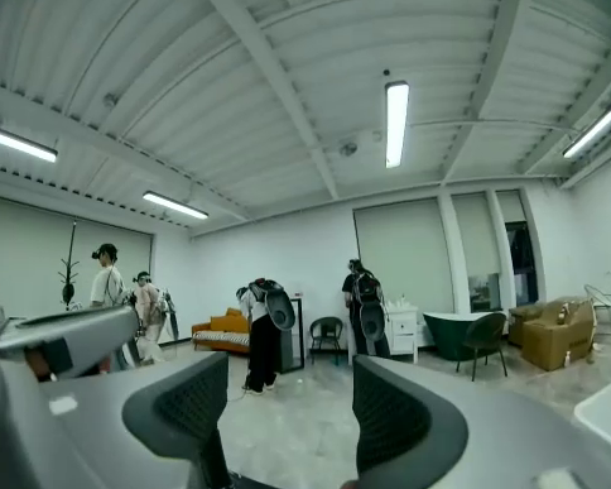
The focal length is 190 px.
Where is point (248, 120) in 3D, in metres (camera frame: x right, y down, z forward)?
(-0.619, -1.404, 1.912)

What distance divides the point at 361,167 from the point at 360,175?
0.683 feet

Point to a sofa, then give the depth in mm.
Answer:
(220, 325), 3803 mm

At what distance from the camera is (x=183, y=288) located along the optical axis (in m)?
4.405

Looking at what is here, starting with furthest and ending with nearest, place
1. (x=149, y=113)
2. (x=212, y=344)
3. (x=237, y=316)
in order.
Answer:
(x=237, y=316)
(x=212, y=344)
(x=149, y=113)

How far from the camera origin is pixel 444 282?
3.050 metres

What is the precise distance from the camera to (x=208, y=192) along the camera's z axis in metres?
3.147

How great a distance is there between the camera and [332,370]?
2.534 m

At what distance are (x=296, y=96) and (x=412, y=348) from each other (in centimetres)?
355.3

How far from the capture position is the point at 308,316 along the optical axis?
3.602 m

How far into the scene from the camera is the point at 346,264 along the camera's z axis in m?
3.590

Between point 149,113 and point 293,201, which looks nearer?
point 149,113

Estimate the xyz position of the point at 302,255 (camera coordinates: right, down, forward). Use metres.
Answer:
(-0.063, 0.231, 3.919)

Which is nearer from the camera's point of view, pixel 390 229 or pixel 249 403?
pixel 249 403

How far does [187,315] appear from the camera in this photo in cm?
431.7

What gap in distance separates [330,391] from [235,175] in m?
3.396

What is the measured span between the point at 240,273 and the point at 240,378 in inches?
97.85

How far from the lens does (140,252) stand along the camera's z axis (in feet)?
11.951
